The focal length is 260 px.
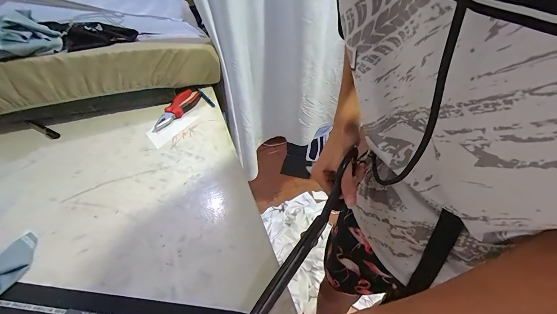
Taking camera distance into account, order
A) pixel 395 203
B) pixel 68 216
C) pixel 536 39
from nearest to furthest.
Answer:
pixel 536 39 → pixel 395 203 → pixel 68 216

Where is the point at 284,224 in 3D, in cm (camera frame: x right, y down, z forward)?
(2.9, 34.0, 130.9)

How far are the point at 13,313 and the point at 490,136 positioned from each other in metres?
0.551

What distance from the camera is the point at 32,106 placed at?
0.585m

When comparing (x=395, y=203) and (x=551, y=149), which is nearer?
(x=551, y=149)

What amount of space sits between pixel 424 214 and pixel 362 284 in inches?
10.64

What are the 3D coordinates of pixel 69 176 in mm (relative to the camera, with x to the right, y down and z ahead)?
(-407, 38, 506)

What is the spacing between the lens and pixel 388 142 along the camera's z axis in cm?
30.6

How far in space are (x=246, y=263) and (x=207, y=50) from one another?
20.75 inches

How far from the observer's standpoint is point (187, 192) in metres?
0.458

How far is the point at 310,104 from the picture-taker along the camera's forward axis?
99.7 centimetres

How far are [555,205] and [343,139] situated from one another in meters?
0.231

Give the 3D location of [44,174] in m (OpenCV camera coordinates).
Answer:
(-0.467, 0.034, 0.519)

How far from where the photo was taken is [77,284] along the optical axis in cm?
35.1

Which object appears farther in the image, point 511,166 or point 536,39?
point 511,166

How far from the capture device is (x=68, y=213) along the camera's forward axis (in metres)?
0.442

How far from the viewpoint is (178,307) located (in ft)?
1.067

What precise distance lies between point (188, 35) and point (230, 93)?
30.5 centimetres

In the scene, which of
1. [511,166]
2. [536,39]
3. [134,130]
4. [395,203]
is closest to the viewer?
[536,39]

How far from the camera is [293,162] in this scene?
1670 mm

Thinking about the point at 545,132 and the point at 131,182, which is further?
the point at 131,182

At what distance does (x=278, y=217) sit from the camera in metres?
1.351

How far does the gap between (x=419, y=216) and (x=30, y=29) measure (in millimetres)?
896
